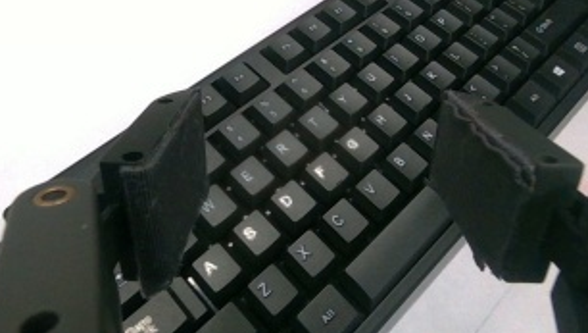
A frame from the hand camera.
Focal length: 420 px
Along the camera's viewing axis, the letter keys @ <289, 199> is 162 millimetres out.
Between the spot at <389, 79> and the spot at <248, 239>, the object deeper in the scene is the spot at <389, 79>.
Of the spot at <143, 230> and the spot at <462, 24>, the one nearer the lens is the spot at <143, 230>.
